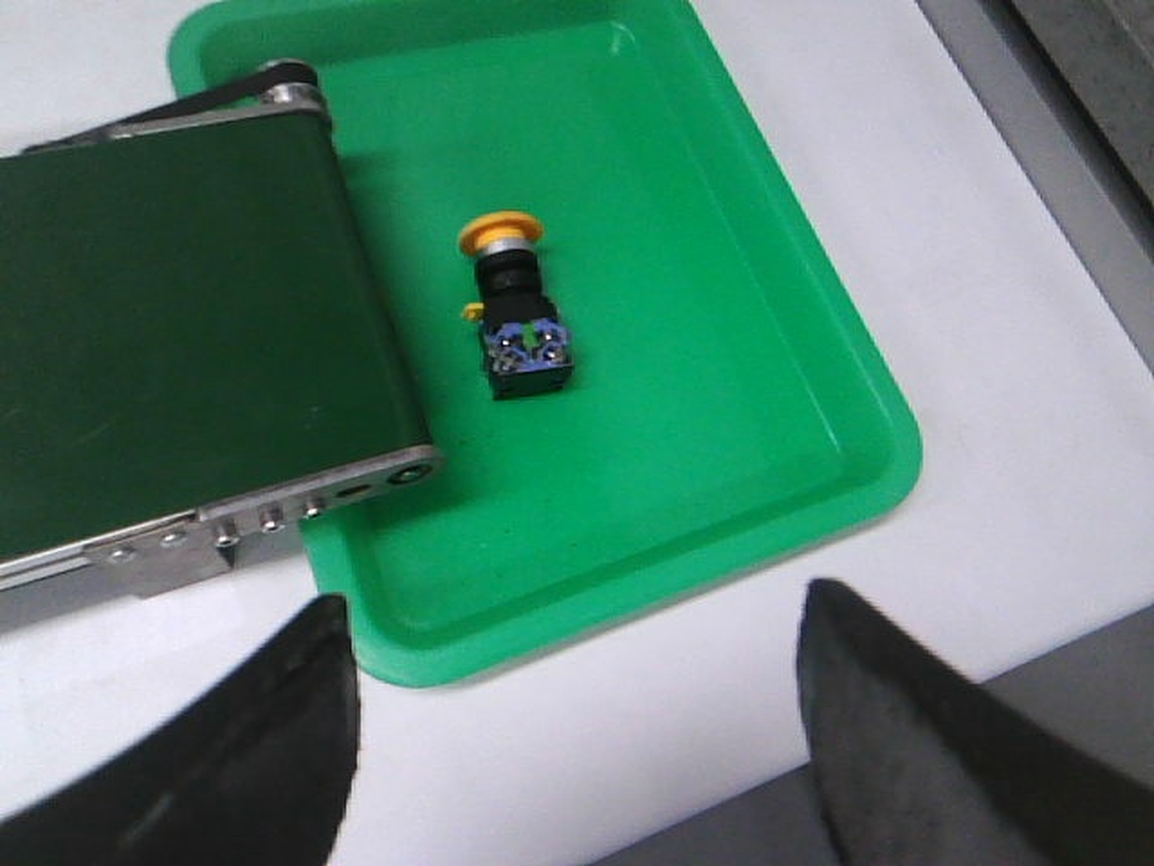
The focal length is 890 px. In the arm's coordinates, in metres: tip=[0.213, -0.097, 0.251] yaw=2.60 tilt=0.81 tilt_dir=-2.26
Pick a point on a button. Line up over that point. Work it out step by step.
Button: at (514, 307)
Going straight down, the gripper lands at: (497, 770)
Offset right in the picture ≈ 0.002 m
Offset up in the picture ≈ 0.180 m
Picture right, in the arm's axes = (cos(yaw), sin(yaw)) = (cos(2.60), sin(2.60)) = (-0.857, 0.516)
Picture up, in the arm's axes = (-sin(yaw), cos(yaw)) = (-0.516, -0.857)
Move = offset right × picture right + offset up × picture up = 0.002 × (-0.857, 0.516) + 0.180 × (-0.516, -0.857) = (-0.095, -0.153) m
New position = tip + move = (0.213, -0.097) + (-0.095, -0.153) = (0.118, -0.250) m
Length of the move = √((-0.095)² + (-0.153)²) = 0.180 m
Already lined up (within 0.02 m)? 0.180 ≥ 0.02, so no
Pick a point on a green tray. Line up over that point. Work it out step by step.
Green tray: at (794, 386)
Going straight down, the gripper lands at: (497, 770)
Offset right in the picture ≈ 0.139 m
Offset up in the picture ≈ 0.169 m
Picture right, in the arm's axes = (cos(yaw), sin(yaw)) = (cos(2.60), sin(2.60)) = (-0.857, 0.516)
Picture up, in the arm's axes = (-sin(yaw), cos(yaw)) = (-0.516, -0.857)
Move = offset right × picture right + offset up × picture up = 0.139 × (-0.857, 0.516) + 0.169 × (-0.516, -0.857) = (-0.206, -0.073) m
New position = tip + move = (0.213, -0.097) + (-0.206, -0.073) = (0.007, -0.170) m
Length of the move = √((-0.206)² + (-0.073)²) = 0.219 m
Already lined up (within 0.02 m)? 0.219 ≥ 0.02, so no
